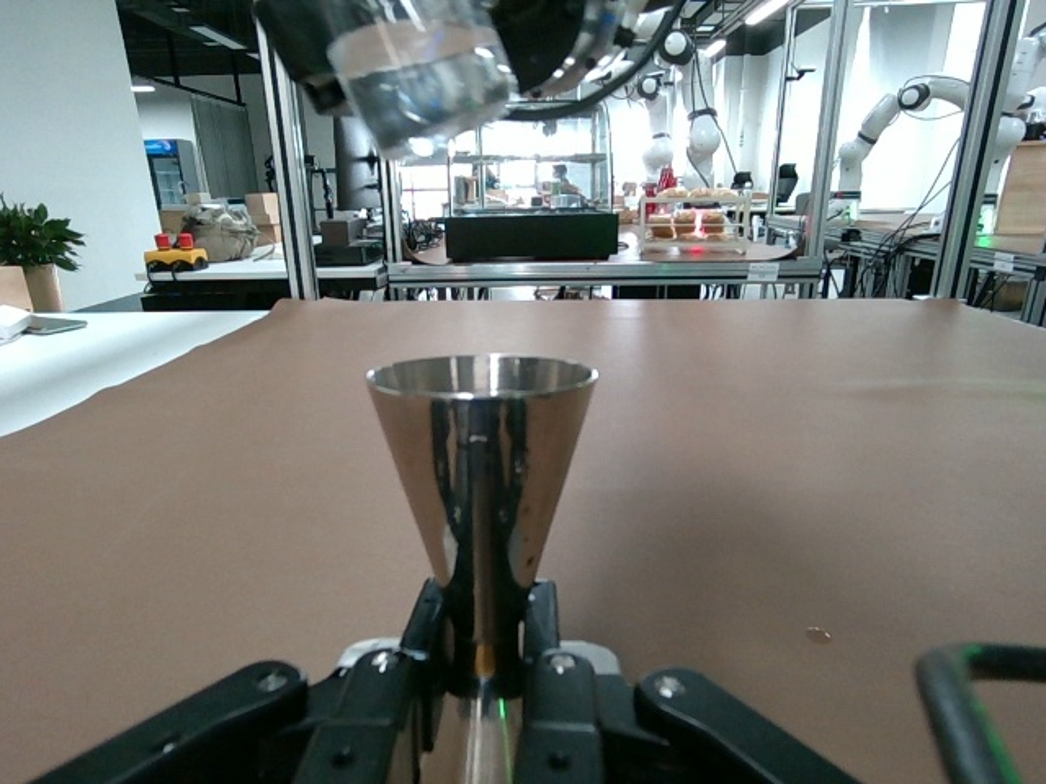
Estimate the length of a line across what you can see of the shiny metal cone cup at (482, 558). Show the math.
Real size ≈ 7.2 cm
Edges: (482, 355), (482, 681)
Size in the image = 681 − 355 = 326 px
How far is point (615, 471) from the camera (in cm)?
47.8
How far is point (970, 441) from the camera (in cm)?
51.4
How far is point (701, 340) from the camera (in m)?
0.85
